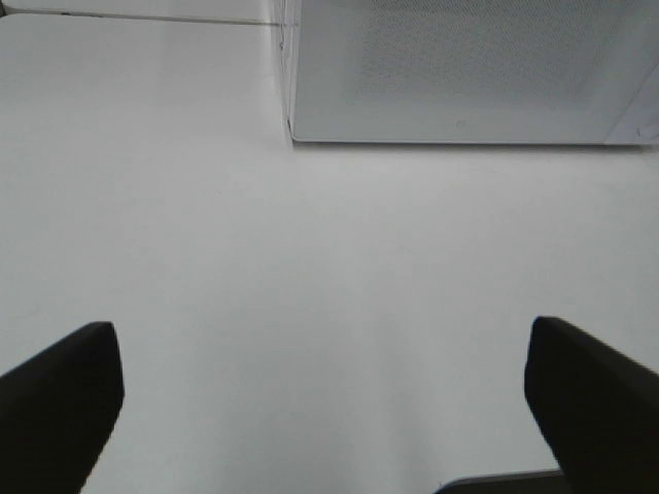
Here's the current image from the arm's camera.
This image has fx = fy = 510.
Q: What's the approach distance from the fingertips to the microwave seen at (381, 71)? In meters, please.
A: ~0.354 m
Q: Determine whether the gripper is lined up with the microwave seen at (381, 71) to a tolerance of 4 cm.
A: no
